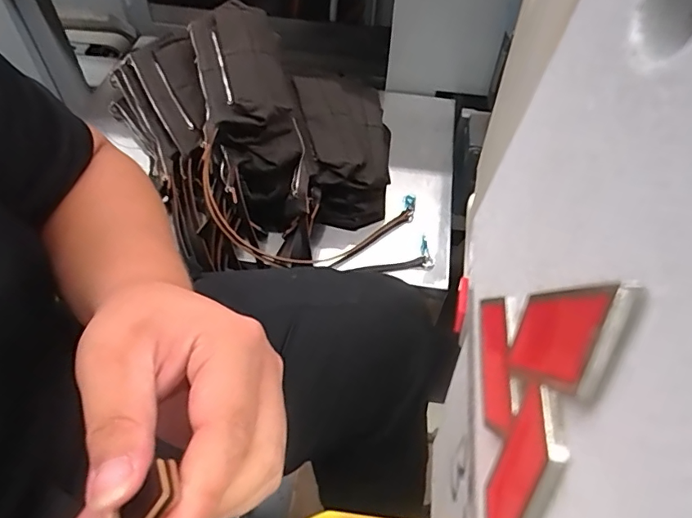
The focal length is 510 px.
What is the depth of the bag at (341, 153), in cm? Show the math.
Opposite edges: (336, 77), (361, 228)
Actual span: about 25.1 cm
Span in the image = sqrt((361 - 336)^2 + (228 - 77)^2) = 153 px
Depth = focal length * actual span / span in the image = 510 * 25.1 / 153 = 83.7 cm
